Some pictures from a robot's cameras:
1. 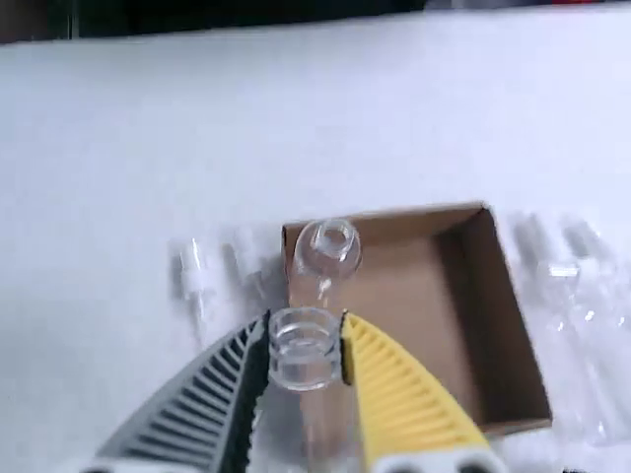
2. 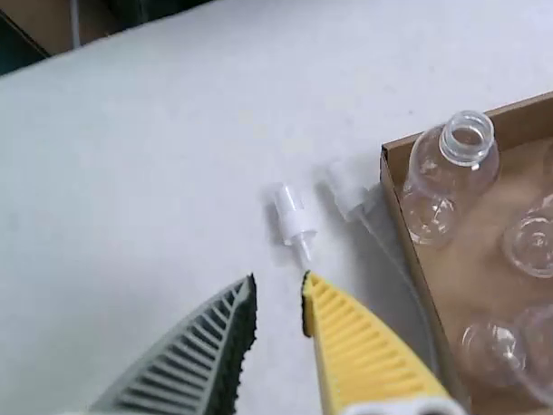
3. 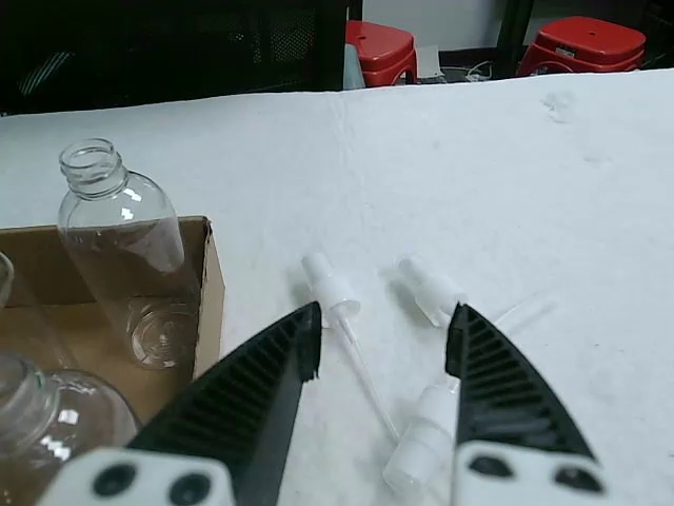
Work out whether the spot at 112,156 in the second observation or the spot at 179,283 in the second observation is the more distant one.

spot at 112,156 in the second observation

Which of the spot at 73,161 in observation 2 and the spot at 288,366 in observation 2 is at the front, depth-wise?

spot at 288,366 in observation 2

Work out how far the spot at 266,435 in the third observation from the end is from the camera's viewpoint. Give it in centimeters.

30.5

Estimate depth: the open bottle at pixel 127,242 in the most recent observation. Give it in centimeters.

18.8

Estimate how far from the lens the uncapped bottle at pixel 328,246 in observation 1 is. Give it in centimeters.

28.6

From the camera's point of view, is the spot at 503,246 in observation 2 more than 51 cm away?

no

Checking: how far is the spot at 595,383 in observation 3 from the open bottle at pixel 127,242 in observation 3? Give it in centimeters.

22.7

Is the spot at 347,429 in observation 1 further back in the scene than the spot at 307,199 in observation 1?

no

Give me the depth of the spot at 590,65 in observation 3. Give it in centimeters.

134.0

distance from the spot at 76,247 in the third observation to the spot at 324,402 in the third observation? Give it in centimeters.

12.6

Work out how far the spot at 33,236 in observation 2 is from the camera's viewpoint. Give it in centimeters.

35.4

